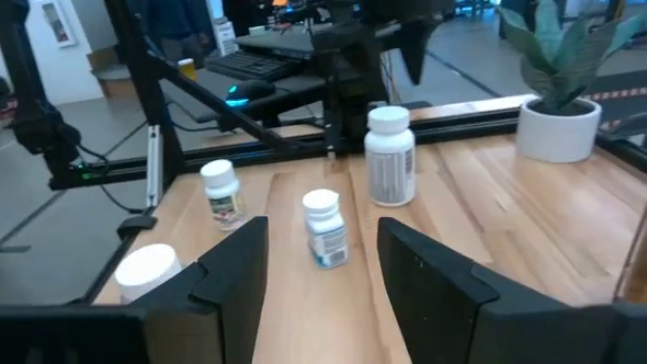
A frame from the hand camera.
Question: Am I to the right of the white cap near (x=389, y=117), meaning I should slide left? Reply YES or NO.
Answer: NO

Question: Is the white bottle near (x=389, y=139) on the left or right of the gripper as seen in the photo?
Answer: right

Question: Along the direction of approach, how far does the white bottle near (x=389, y=139) lie ahead of the tips, in mm?
Answer: 344

Question: How far forward must the end effector still travel before its fingertips come level with the white cap near (x=389, y=117), in mm?
Answer: 346

